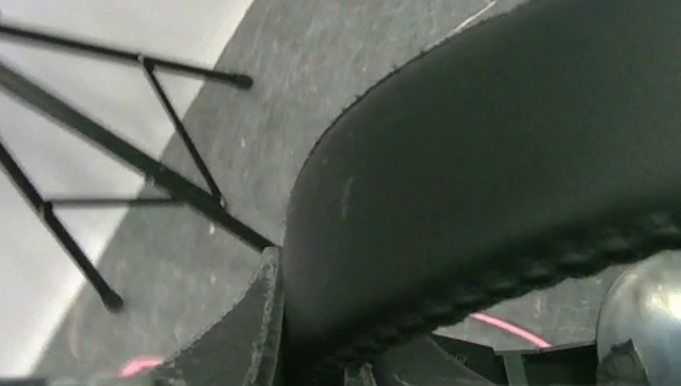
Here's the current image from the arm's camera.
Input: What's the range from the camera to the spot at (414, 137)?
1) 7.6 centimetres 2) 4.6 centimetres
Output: 1
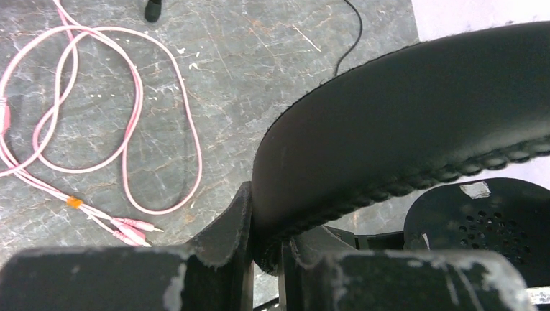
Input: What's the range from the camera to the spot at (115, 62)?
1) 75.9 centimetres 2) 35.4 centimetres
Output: 2
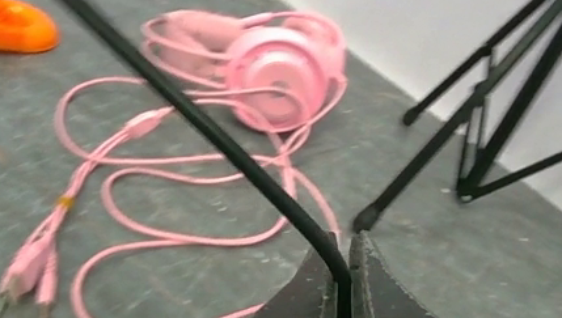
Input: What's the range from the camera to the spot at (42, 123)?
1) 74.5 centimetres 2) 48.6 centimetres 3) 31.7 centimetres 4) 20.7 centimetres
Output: 2
